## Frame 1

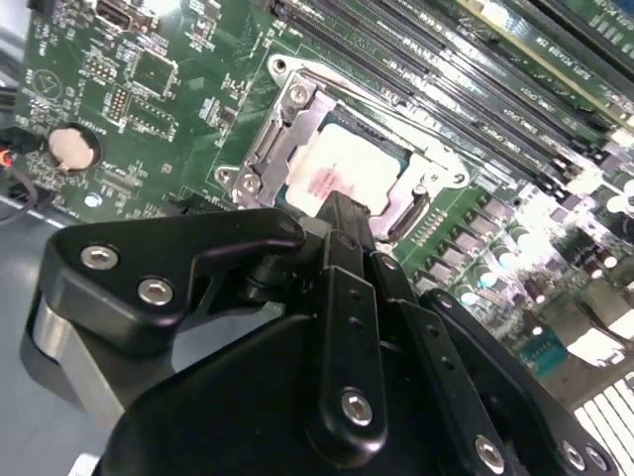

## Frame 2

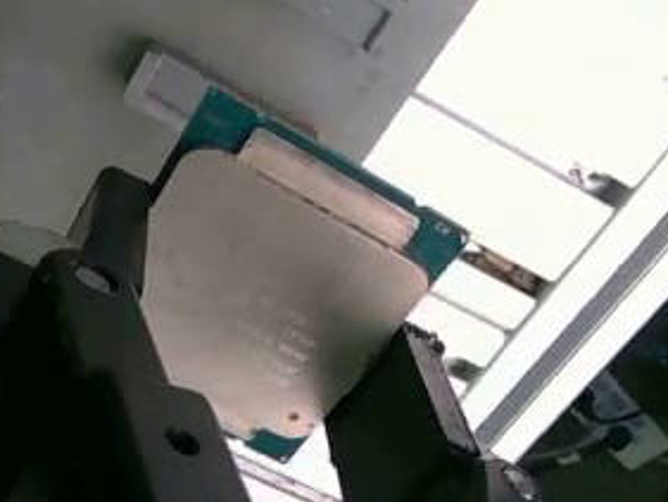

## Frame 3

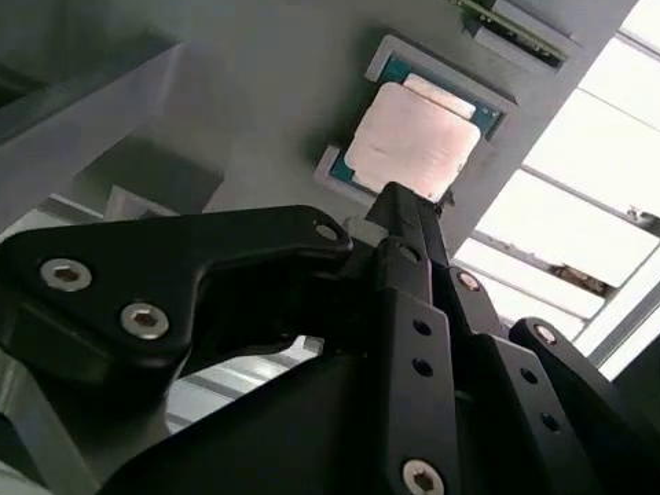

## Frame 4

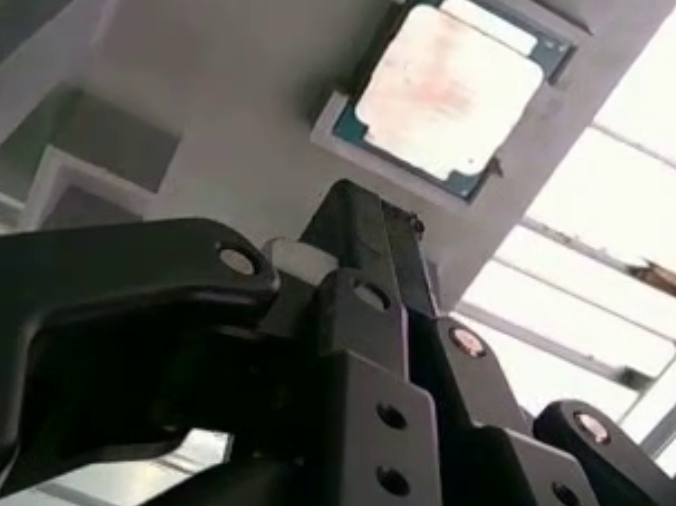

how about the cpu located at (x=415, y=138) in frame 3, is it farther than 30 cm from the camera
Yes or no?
no
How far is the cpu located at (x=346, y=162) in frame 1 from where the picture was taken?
17.5 cm
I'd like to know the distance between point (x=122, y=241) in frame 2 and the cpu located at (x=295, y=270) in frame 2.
3.0 cm
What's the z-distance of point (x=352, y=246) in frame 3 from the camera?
12.9 cm
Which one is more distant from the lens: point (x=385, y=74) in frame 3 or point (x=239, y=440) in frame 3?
point (x=385, y=74) in frame 3
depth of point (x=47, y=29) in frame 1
16.1 cm
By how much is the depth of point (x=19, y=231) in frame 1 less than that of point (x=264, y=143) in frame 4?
9.3 cm
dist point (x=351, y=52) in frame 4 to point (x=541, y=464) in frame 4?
18.4 cm
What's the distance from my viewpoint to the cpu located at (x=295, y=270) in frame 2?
14.5 cm
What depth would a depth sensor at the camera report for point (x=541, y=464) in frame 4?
10.0 cm
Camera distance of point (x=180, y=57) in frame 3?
21.6 cm
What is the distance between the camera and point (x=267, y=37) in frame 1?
15.8 cm
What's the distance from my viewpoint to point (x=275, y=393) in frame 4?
11.3 cm
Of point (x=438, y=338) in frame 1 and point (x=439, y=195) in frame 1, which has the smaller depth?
point (x=438, y=338) in frame 1
